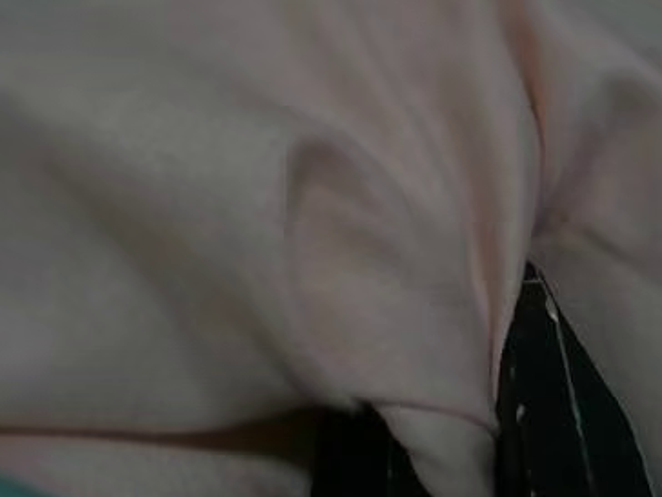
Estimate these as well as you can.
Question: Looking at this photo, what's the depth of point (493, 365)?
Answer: 77 millimeters

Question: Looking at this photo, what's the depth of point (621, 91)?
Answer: 85 millimeters

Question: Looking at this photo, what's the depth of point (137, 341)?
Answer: 79 millimeters

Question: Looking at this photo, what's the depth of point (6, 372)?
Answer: 82 millimeters

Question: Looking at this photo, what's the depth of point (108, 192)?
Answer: 75 millimeters

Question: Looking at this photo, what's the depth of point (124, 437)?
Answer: 80 millimeters

